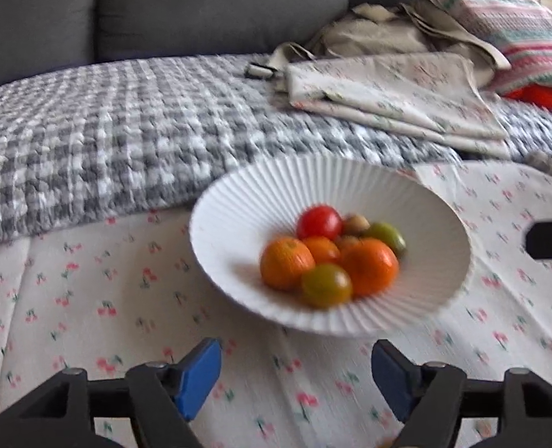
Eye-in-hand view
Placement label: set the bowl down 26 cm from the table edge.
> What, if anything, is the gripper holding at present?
The gripper is not holding anything.
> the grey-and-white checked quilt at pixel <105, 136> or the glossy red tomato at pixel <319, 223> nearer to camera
glossy red tomato
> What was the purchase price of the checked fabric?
The photo cannot show that.
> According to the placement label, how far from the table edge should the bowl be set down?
The label states that the bowl should be set down 26 cm from the table edge.
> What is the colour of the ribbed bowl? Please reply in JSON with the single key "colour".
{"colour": "white"}
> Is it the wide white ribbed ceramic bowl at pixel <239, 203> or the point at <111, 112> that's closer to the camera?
wide white ribbed ceramic bowl at pixel <239, 203>
